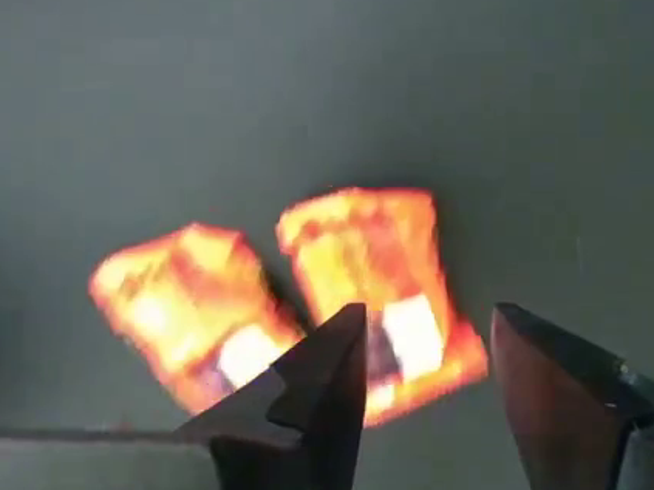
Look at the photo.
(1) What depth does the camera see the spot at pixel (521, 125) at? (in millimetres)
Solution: Maybe 165 mm.
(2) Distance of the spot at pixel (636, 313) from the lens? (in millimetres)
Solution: Approximately 178 mm.
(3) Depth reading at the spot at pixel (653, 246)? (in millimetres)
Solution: I'd say 171 mm.
